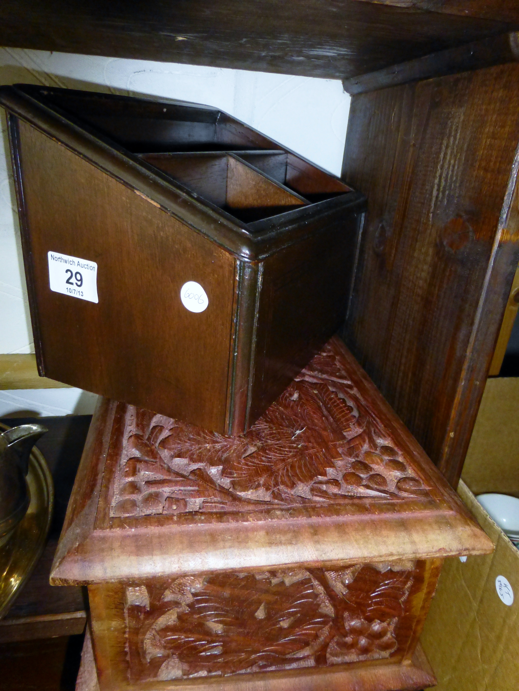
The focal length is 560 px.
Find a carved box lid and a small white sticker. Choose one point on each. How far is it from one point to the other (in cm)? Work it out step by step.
Carved box lid: pixel (259, 488), depth: about 35.9 cm
Small white sticker: pixel (72, 276), depth: about 37.6 cm
Gap across the image: about 18.6 cm
Depth gap = 37.6 - 35.9 = 1.7 cm
Total distance = sqrt(gap across the image^2 + depth gap^2) = sqrt(18.6^2 + 1.7^2) = 18.7 cm
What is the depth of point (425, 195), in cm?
42.2
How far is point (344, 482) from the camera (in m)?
0.37
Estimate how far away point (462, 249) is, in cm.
38.4
